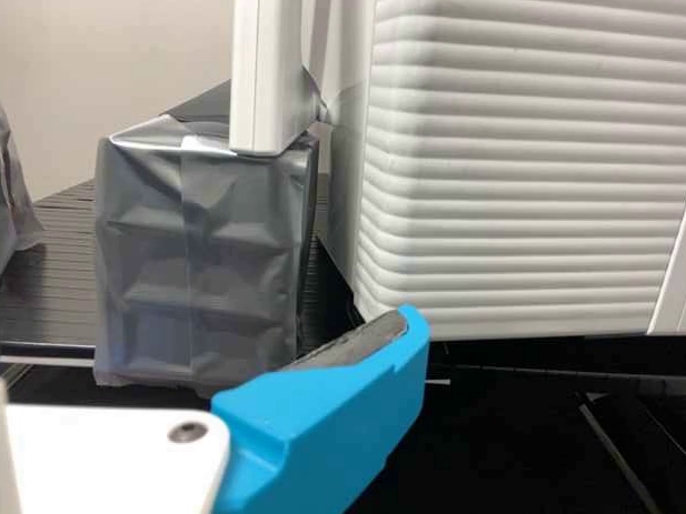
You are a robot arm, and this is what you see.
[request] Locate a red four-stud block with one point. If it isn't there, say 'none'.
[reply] none
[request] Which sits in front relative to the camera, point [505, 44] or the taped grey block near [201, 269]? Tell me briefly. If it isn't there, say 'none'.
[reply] Point [505, 44].
